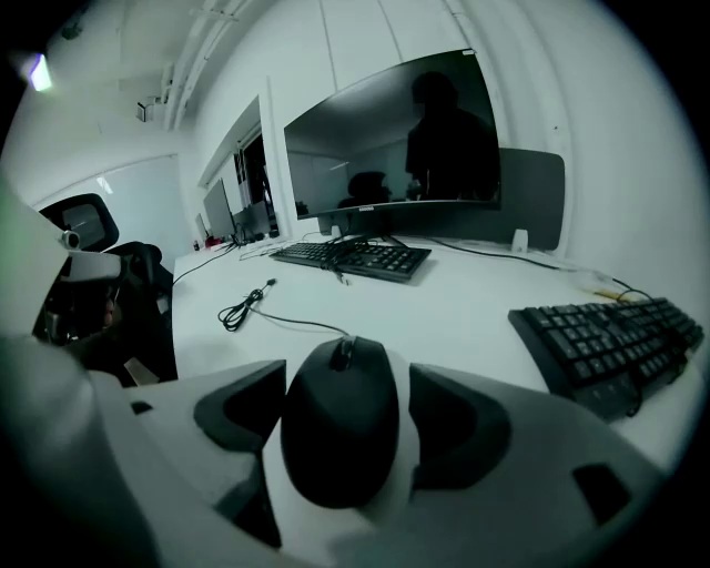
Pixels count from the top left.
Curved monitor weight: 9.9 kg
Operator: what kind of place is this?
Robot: an office with white desks
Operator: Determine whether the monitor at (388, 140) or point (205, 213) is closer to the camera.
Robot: monitor at (388, 140)
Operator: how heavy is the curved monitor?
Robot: 9.9 kg
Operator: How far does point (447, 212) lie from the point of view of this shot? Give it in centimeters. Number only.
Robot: 40.9
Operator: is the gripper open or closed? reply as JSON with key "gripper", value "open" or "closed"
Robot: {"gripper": "open"}
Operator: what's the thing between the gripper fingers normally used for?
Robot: It's used to move the pointer and click on a computer.
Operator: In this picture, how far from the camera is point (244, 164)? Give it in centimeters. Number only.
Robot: 125.6
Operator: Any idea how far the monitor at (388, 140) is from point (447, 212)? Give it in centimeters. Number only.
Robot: 24.5
